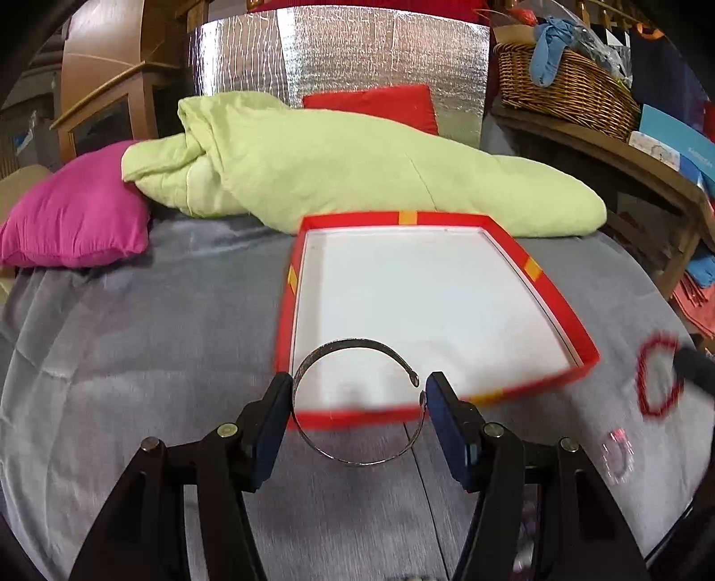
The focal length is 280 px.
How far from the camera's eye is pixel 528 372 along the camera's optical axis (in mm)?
192

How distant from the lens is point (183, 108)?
27.6 cm

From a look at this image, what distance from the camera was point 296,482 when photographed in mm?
143

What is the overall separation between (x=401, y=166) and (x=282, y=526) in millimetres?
387

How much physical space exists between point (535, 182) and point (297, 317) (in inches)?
16.80

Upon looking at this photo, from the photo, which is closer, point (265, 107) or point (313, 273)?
point (313, 273)

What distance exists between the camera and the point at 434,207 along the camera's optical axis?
35.2 centimetres

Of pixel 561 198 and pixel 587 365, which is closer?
pixel 587 365

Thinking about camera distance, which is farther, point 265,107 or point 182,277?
point 265,107

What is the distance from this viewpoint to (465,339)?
0.727ft

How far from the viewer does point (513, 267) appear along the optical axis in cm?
30.1

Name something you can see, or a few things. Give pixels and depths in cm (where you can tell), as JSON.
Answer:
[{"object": "magenta pillow", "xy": [76, 215]}, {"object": "small pink clear bracelet", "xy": [619, 456]}, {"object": "light green folded quilt", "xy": [358, 170], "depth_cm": 31.6}, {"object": "wicker basket", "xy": [568, 85]}, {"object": "shallow red box", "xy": [554, 309], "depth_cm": 23.7}, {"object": "grey bedspread", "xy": [134, 380], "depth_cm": 18.5}]

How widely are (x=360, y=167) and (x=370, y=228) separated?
0.083 m

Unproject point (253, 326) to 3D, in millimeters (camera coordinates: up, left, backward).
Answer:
(-18, 97, -243)

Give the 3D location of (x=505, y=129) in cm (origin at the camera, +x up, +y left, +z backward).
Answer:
(70.5, -58.9, -80.4)

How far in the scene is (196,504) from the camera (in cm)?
12.1

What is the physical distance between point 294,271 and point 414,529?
0.806 ft

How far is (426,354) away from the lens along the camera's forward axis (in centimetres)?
21.3
